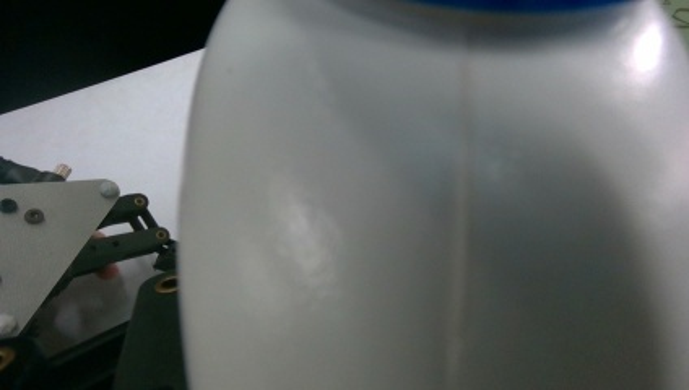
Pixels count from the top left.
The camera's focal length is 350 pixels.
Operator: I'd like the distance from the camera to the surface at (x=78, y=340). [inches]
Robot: 8 in
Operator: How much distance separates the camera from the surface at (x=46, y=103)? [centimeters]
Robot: 33 cm
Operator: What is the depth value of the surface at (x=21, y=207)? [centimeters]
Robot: 11 cm
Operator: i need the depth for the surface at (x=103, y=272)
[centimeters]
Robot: 22 cm
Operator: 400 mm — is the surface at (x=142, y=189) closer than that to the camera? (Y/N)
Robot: Y
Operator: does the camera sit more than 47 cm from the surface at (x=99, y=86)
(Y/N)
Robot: N
